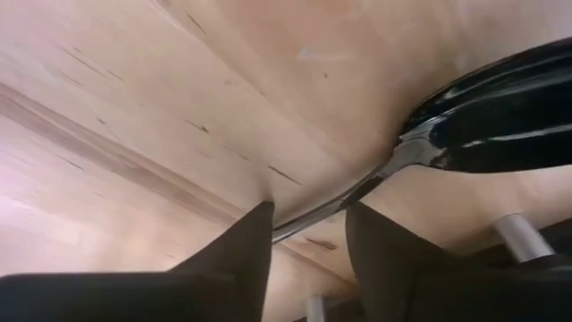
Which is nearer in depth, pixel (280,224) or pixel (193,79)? Comparing how far pixel (280,224) and pixel (193,79) are from the camera, the nearer is pixel (193,79).
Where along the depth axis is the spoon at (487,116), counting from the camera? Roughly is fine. The distance from the camera to the spoon at (487,116) comes out to 3 in.
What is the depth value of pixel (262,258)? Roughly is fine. Pixel (262,258) lies at roughly 3 in from the camera.
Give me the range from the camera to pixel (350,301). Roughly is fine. Pixel (350,301) sits 7 in from the camera.
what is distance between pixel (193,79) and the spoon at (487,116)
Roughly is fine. The distance from pixel (193,79) to the spoon at (487,116) is 3 in.
